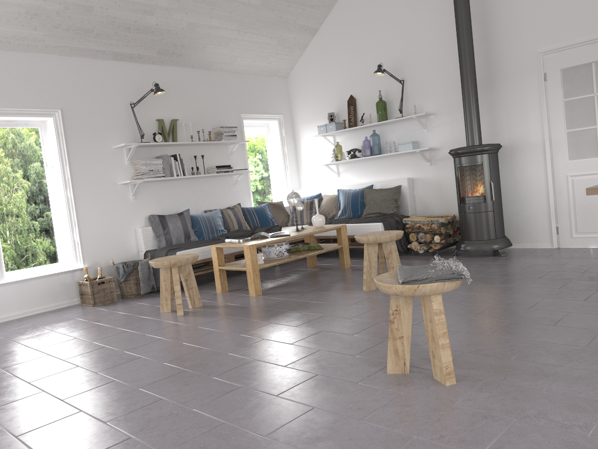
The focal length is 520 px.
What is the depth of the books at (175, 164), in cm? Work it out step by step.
Endpoints: (174, 154), (178, 176)
Real size: about 27.5 cm
Apparent size = sqrt((178 - 174)^2 + (176 - 154)^2) = 22 px
Depth = focal length * real size / apparent size = 520 * 27.5 / 22 = 650.0 cm
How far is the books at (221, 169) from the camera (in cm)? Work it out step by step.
Endpoints: (207, 170), (232, 167)
Real size: about 33.4 cm
Apparent size = sqrt((232 - 207)^2 + (170 - 167)^2) = 25 px
Depth = focal length * real size / apparent size = 520 * 33.4 / 25 = 694.7 cm
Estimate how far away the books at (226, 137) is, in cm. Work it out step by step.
Endpoints: (215, 137), (237, 136)
Real size: about 29.4 cm
Apparent size = sqrt((237 - 215)^2 + (137 - 136)^2) = 22 px
Depth = focal length * real size / apparent size = 520 * 29.4 / 22 = 694.9 cm
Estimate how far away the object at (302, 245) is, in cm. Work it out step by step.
Endpoints: (290, 245), (311, 244)
Real size: about 22.8 cm
Apparent size = sqrt((311 - 290)^2 + (245 - 244)^2) = 21 px
Depth = focal length * real size / apparent size = 520 * 22.8 / 21 = 564.6 cm
